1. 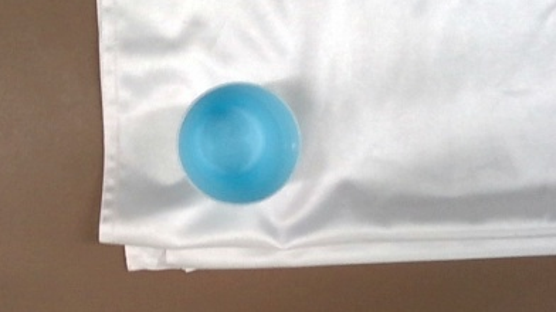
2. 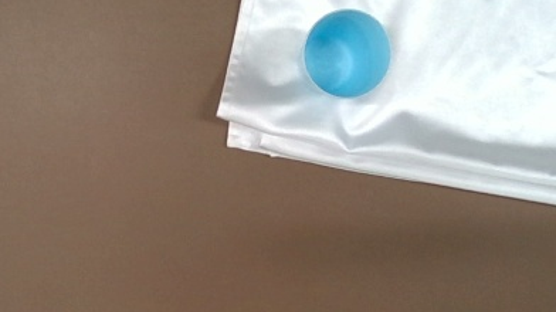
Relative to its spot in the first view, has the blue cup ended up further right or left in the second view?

Right.

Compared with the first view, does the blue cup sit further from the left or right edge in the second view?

Left.

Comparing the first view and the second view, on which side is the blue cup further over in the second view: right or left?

Right.

